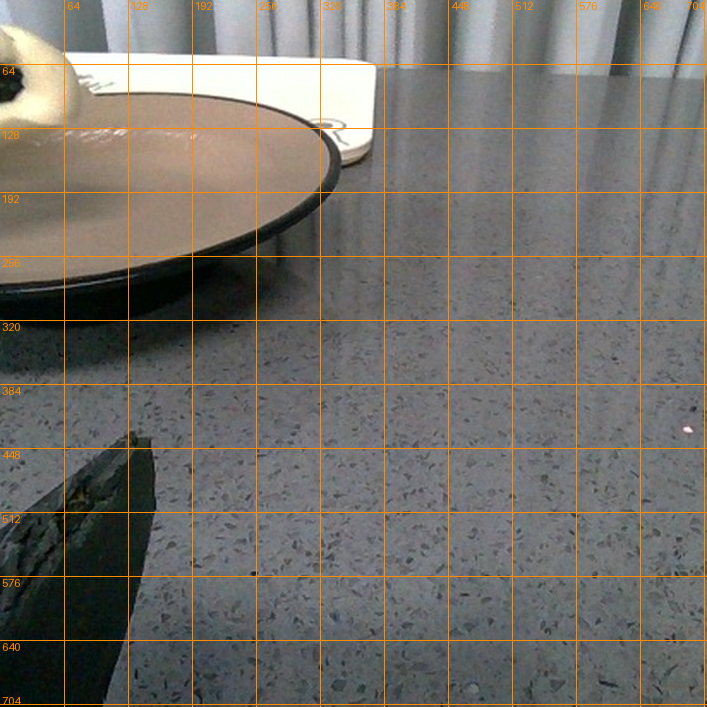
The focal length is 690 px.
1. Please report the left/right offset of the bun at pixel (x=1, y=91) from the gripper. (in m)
The side offset from the fingertips to the bun at pixel (x=1, y=91) works out to 0.138 m to the left.
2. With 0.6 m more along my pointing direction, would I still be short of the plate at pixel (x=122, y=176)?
No
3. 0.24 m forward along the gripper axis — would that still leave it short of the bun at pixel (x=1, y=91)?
No
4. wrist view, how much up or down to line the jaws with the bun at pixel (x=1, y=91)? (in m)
Looking through the wrist camera, the vertical separation between the gripper's forward line and the bun at pixel (x=1, y=91) is 0.014 m up.
